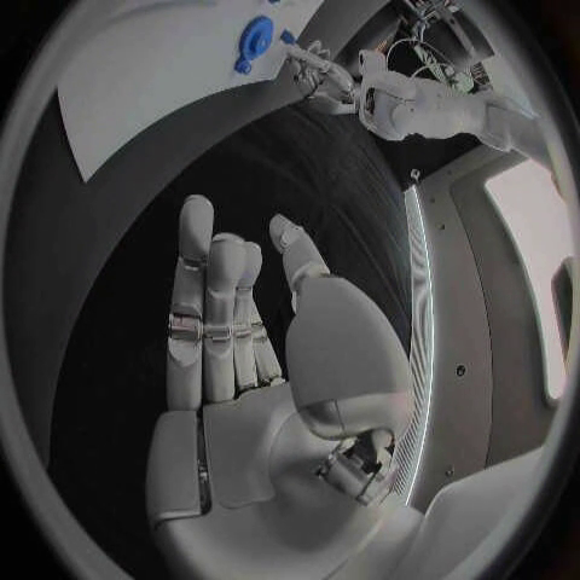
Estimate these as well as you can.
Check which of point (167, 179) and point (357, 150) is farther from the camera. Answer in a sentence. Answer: Point (357, 150) is the farther one.
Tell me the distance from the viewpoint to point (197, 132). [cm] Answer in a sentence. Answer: I'd estimate 20.2 cm.
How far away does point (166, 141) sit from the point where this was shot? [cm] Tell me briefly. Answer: Roughly 15.4 cm from the viewpoint.
